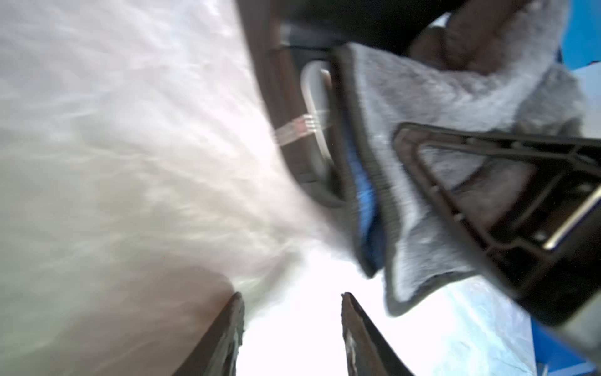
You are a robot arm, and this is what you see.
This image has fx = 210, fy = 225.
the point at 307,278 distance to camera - 123 mm
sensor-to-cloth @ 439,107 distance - 93 mm
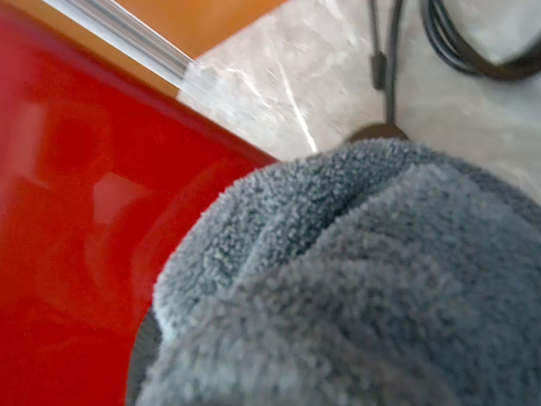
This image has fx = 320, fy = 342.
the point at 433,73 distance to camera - 193 mm
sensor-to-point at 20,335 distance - 103 mm
